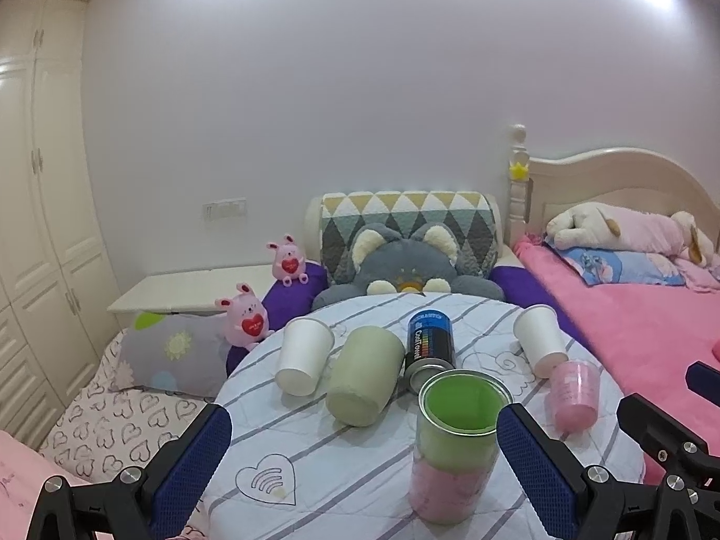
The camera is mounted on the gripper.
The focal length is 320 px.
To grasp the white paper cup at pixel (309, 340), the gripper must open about 57 millimetres.
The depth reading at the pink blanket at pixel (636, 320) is 688 millimetres.
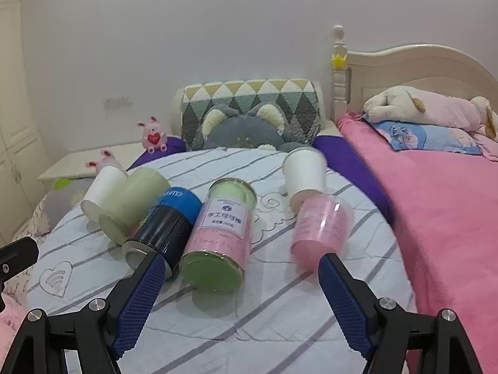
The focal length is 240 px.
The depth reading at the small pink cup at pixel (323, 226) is 227 millimetres.
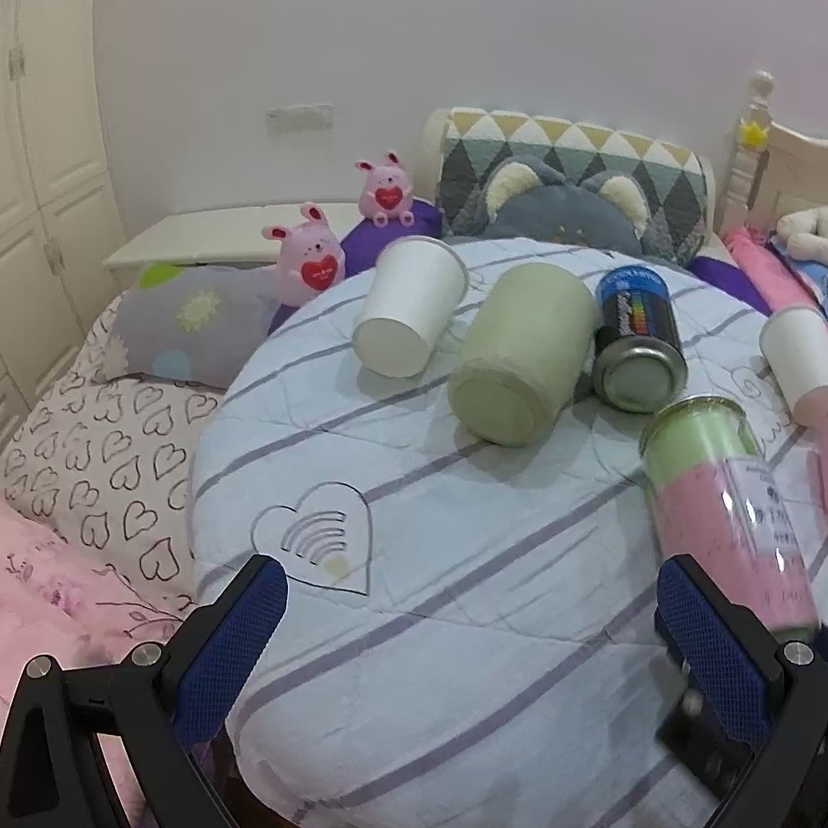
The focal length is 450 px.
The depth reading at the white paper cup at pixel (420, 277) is 284 millimetres.
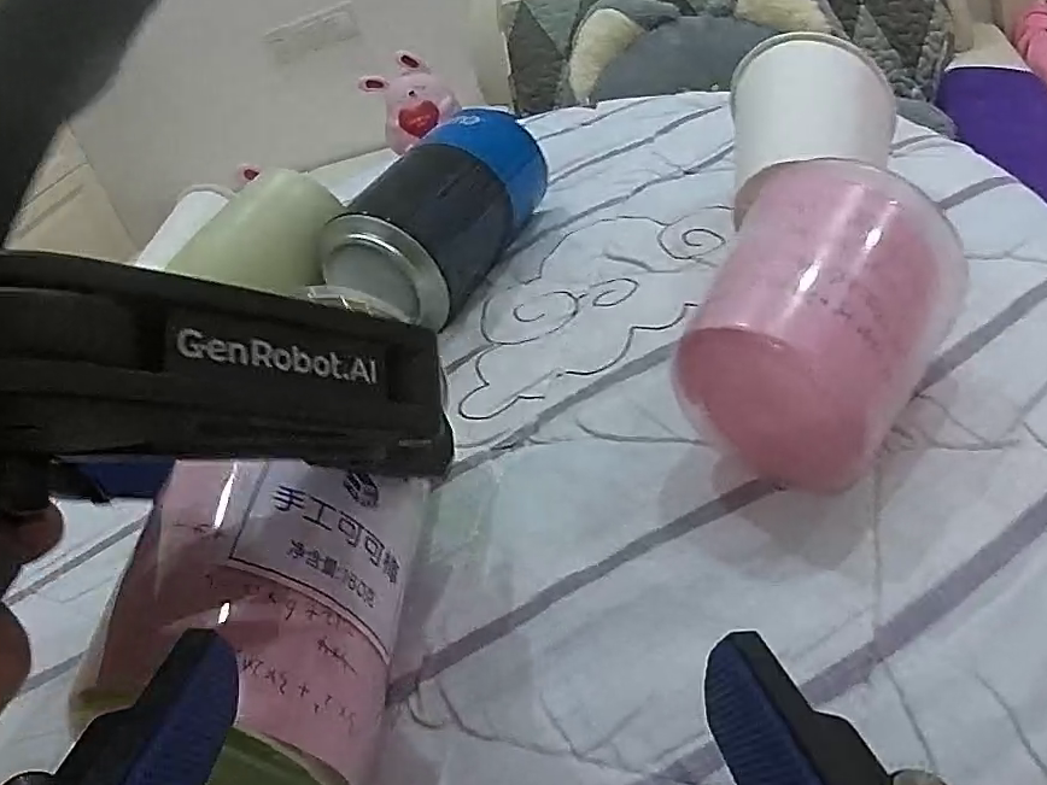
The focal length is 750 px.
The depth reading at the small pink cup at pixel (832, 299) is 147 millimetres.
